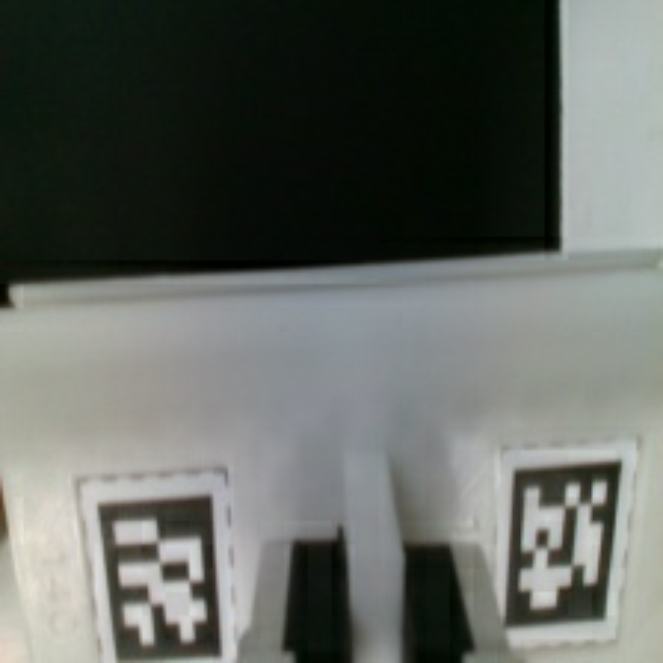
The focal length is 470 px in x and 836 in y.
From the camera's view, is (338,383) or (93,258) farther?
(93,258)

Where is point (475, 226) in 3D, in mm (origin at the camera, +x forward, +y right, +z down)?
(138, 41, -17)

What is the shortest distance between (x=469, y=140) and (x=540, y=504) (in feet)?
0.232

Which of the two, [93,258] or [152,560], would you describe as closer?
[152,560]

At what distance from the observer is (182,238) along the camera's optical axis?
5.04 inches

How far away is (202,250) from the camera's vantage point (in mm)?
129

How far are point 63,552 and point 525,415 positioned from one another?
80mm

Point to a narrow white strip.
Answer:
[377, 563]

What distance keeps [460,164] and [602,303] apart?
0.063 meters

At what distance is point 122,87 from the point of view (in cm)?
12.0

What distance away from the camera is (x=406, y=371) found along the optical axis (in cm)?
7.7

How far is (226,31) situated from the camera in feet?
0.398

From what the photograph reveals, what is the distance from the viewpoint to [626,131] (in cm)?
14.0

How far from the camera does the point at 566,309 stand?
0.250ft

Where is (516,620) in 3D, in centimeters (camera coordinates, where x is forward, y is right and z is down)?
(8.5, 3.3, 3.0)

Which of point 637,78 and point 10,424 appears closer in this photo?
point 10,424

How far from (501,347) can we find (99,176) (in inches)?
4.06

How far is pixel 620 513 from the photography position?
0.270 feet
